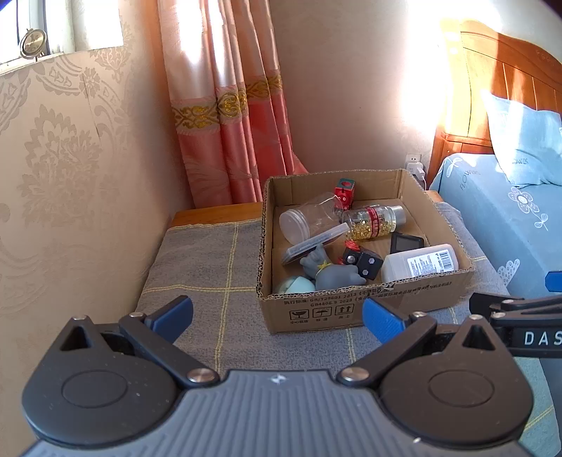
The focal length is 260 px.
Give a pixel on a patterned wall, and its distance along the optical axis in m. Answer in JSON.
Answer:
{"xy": [63, 183], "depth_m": 0.217}

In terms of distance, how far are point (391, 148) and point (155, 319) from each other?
48.49 inches

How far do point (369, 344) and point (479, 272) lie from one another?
226 mm

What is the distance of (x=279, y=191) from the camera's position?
1.455 feet

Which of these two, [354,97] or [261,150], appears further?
[354,97]

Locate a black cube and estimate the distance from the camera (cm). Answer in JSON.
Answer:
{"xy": [362, 262], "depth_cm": 29.4}

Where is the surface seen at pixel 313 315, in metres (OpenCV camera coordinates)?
(0.037, 0.084, 0.266)

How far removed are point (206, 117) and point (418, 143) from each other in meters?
1.032

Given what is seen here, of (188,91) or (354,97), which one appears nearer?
(188,91)

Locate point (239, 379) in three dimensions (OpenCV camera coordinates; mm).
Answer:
(-10, 36, 58)

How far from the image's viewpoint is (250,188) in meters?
0.585

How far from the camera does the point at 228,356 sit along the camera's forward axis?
0.274 meters

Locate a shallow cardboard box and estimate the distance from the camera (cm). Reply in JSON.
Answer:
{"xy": [345, 319], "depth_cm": 27.6}

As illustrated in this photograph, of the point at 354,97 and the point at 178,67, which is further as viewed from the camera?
the point at 354,97

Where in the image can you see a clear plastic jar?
(309, 218)

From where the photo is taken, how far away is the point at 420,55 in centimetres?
78.7

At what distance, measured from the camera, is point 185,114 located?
0.456m

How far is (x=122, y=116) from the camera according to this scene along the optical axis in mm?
327

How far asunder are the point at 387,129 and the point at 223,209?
90.8 centimetres

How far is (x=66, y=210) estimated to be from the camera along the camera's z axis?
0.225 metres

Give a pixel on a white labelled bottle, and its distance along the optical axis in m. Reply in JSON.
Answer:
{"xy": [420, 263], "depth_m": 0.250}

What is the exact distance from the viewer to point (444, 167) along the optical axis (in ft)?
2.943
